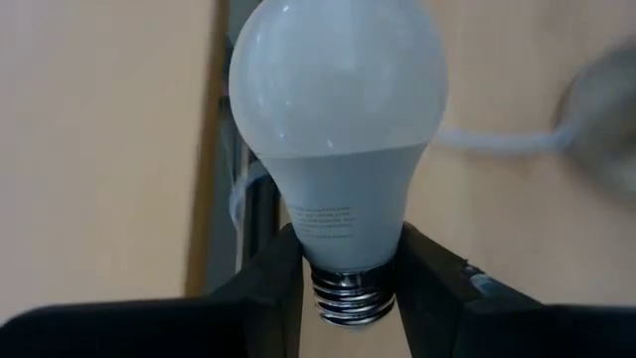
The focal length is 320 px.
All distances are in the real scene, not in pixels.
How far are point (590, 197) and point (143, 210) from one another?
0.309 meters

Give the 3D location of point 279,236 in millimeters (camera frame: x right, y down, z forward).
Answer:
(-12, 16, 93)

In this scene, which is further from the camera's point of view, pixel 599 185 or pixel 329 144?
pixel 599 185

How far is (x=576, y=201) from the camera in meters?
0.184

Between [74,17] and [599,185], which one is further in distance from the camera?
[74,17]

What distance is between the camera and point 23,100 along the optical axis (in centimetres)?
33.9

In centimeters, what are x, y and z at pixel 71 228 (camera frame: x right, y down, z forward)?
(-21.6, 4.0, 27.5)

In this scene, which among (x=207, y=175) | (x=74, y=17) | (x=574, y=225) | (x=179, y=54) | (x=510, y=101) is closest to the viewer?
(x=574, y=225)

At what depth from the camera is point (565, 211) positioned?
18.4 centimetres

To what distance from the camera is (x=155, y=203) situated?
258 mm

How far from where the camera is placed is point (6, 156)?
12.73 inches

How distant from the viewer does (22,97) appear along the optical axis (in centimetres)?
34.1

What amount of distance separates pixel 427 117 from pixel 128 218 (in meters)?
0.265

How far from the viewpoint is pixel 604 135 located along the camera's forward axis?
178mm

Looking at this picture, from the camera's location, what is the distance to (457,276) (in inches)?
2.71

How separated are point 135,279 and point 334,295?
216 mm

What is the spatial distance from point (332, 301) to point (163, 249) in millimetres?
197

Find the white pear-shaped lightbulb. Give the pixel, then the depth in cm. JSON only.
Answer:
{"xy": [338, 109], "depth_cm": 6.8}
